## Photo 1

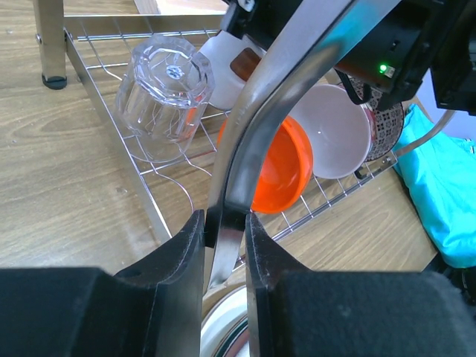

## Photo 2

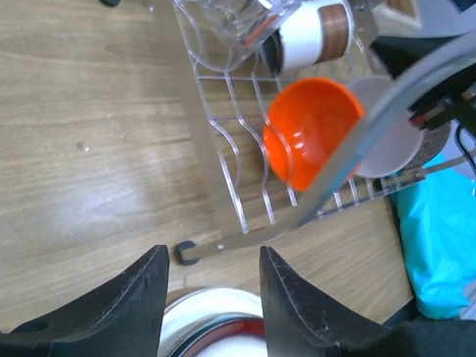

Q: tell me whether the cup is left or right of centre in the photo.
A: right
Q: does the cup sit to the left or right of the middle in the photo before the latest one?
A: left
